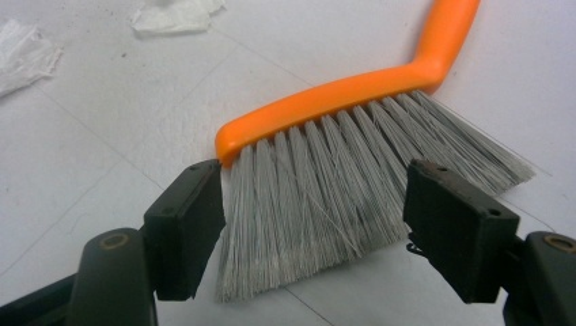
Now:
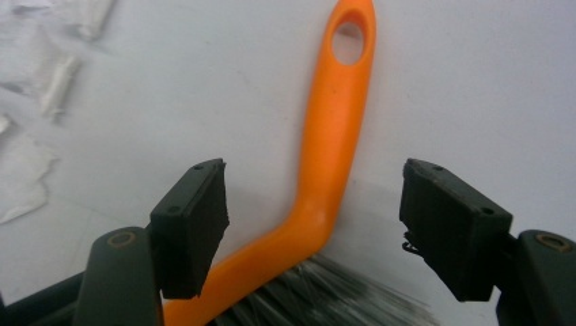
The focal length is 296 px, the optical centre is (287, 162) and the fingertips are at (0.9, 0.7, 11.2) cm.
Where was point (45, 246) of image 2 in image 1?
[192, 58]
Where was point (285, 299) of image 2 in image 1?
[406, 120]
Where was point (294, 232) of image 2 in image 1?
[416, 68]
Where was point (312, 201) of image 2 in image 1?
[432, 54]
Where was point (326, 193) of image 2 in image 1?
[442, 53]
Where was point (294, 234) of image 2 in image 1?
[416, 69]
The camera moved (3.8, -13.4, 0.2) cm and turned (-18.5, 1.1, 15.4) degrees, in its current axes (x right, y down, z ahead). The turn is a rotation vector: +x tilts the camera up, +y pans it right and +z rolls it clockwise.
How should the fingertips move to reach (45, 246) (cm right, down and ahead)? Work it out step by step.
Same point in image 1: (192, 58)
Lens distortion: small
With the camera's turn undone = (192, 58) rotated by (18.5, -1.1, -15.4) degrees = (125, -30)
Parallax in y = -30 − 246 = -276 px
Pixels from centre = -30 − 162 = -192 px
Depth = (focal length × move down − pixels from centre × move ahead) ÷ parallax = (296 × (-13.4) − (-192) × 0.2) ÷ (-276) = (-3966.4 − (-38.4)) ÷ (-276) = -3928 ÷ (-276) = 14.2 cm
Right of the camera = (x − centre x) × depth ÷ focal length = (45 − 287) × 14.2 ÷ 296 = -11.6 cm
Down from the camera = (y − centre y) × depth ÷ focal length = (246 − 162) × 14.2 ÷ 296 = 4.0 cm
From the fingertips = (right, down, depth) − fingertips = (-11.6, 4.0, 14.2) − (0.9, 0.7, 11.2) = (-12.5, 3.3, 3.0) cm
If I closed now, would that point be between the fingertips? no
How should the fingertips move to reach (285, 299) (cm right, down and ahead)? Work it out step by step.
Same point in image 1: (406, 120)
Lens distortion: small
With the camera's turn undone = (406, 120) rotated by (18.5, -1.1, -15.4) degrees = (383, -19)
Parallax in y = -19 − 299 = -318 px
Pixels from centre = -19 − 162 = -181 px
Depth = (focal length × move down − pixels from centre × move ahead) ÷ parallax = (296 × (-13.4) − (-181) × 0.2) ÷ (-318) = (-3966.4 − (-36.2)) ÷ (-318) = -3930.2 ÷ (-318) = 12.4 cm
Right of the camera = (x − centre x) × depth ÷ focal length = (285 − 287) × 12.4 ÷ 296 = -0.1 cm
Down from the camera = (y − centre y) × depth ÷ focal length = (299 − 162) × 12.4 ÷ 296 = 5.7 cm
From the fingertips = (right, down, depth) − fingertips = (-0.1, 5.7, 12.4) − (0.9, 0.7, 11.2) = (-1.0, 5.0, 1.2) cm
If I closed now, would that point be between the fingertips? no
